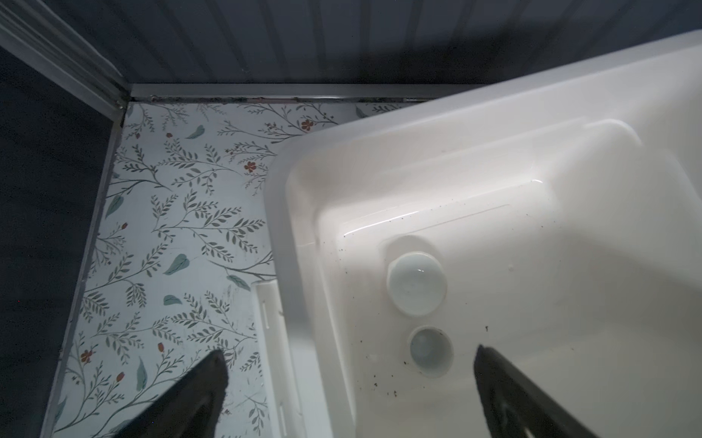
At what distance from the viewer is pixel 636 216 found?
0.241 metres

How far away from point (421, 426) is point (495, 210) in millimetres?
242

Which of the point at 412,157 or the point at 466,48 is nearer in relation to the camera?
the point at 412,157

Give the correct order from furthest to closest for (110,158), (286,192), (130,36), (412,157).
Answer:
(110,158)
(130,36)
(412,157)
(286,192)

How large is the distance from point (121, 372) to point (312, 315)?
30.4 centimetres

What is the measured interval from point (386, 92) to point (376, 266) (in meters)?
0.236

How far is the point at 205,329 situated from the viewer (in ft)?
0.968

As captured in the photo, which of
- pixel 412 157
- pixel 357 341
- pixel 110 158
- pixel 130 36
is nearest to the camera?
pixel 412 157

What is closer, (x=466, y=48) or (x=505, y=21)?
(x=505, y=21)

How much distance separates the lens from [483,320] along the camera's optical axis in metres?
0.287

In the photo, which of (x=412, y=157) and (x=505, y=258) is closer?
(x=412, y=157)

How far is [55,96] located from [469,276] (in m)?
0.564

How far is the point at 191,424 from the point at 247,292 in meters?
0.239

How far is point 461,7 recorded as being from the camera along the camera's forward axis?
0.279 metres

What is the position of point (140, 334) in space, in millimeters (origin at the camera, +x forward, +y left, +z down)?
(295, 244, 125)

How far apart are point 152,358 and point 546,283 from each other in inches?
18.01

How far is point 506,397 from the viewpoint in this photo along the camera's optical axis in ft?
0.253

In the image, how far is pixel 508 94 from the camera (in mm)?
158

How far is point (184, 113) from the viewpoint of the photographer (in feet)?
1.171

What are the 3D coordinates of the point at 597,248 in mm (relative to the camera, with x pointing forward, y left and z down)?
(285, -277, 31)

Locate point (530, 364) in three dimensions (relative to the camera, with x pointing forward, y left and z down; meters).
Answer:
(0.277, -0.196, 0.149)

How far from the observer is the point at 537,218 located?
310mm

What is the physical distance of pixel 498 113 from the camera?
167mm
